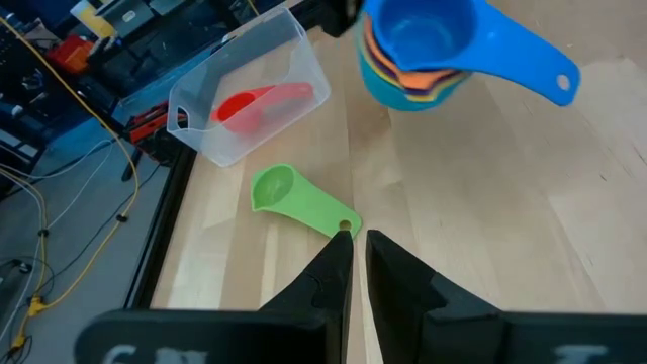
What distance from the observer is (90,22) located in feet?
5.564

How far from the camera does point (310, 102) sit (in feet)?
1.315

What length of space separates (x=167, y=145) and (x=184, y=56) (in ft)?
5.133

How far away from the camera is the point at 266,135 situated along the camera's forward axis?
410mm

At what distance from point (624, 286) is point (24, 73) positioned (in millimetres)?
2453

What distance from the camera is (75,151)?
11.191 ft

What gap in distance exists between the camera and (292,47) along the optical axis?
540 millimetres

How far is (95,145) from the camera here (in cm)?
323.4

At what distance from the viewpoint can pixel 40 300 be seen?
2.121 metres

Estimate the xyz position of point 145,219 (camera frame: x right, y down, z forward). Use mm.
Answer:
(-1156, 217, 2075)

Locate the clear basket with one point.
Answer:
[243, 96]

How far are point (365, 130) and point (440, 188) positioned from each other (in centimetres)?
11.0

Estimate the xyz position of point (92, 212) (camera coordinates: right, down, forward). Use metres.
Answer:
(-1.804, 0.208, 2.501)

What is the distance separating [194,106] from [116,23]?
1.537 meters

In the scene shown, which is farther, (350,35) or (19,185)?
(19,185)

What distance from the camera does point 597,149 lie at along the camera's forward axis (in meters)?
0.227

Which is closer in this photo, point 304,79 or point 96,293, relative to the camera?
point 304,79

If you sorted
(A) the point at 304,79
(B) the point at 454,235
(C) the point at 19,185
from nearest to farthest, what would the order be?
1. (B) the point at 454,235
2. (A) the point at 304,79
3. (C) the point at 19,185
